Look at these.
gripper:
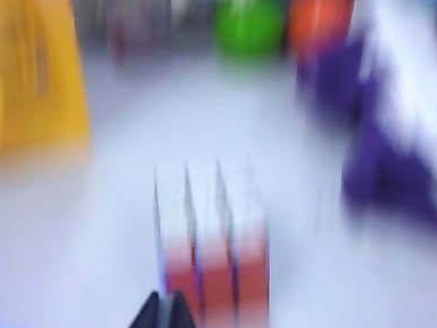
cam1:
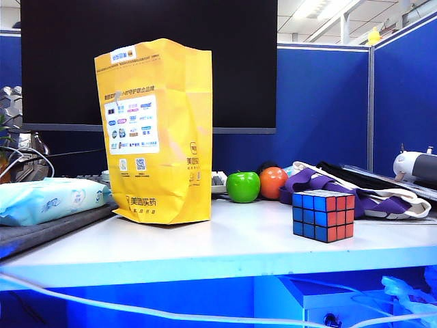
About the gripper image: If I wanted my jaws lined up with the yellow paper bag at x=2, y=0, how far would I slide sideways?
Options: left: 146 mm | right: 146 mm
left: 146 mm
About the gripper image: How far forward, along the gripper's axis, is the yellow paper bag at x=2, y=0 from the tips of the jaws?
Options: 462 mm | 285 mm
285 mm
